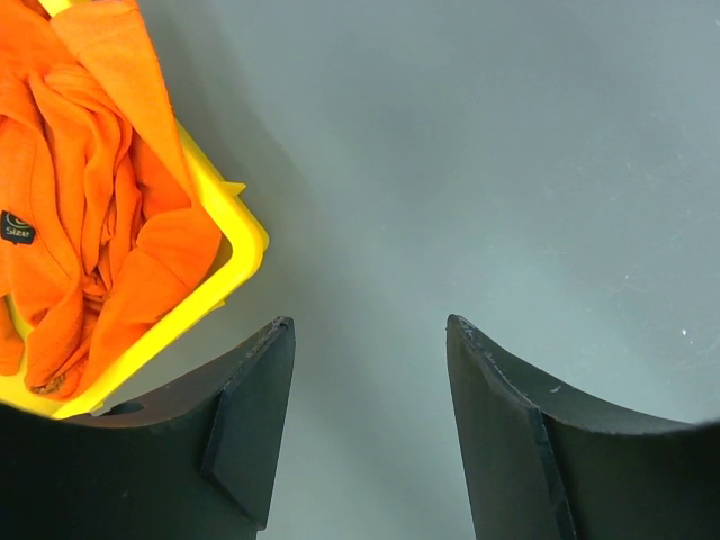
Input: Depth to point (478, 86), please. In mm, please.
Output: 245 millimetres
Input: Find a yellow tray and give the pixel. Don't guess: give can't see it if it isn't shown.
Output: (231, 264)
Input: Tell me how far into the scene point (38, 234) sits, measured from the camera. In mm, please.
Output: 226 millimetres
